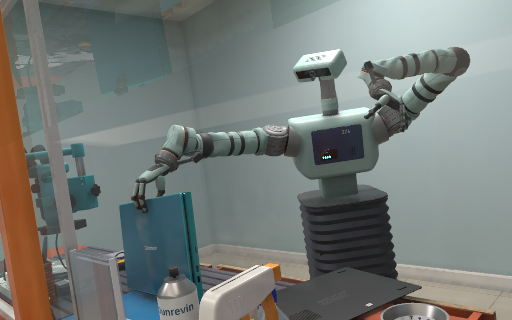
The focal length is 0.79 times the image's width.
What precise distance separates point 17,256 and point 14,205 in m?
0.07

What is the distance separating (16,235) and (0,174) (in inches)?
3.50

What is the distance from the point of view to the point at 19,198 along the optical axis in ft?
1.89

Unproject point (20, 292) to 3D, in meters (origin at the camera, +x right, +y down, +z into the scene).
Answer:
(-0.332, 0.187, 0.567)

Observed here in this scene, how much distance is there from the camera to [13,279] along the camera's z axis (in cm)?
56.6

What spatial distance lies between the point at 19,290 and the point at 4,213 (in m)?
0.11

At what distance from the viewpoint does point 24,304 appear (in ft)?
1.87

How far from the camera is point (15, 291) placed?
0.57 metres

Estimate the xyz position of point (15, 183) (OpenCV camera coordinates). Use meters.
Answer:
(-0.343, 0.034, 0.573)

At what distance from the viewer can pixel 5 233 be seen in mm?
565

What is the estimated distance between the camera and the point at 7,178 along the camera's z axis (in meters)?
0.57

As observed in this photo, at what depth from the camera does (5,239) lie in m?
0.57

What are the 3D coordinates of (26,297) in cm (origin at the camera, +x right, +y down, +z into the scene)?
(-32.6, 19.6, 57.1)

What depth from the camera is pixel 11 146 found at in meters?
0.57

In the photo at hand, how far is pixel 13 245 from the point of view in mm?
565
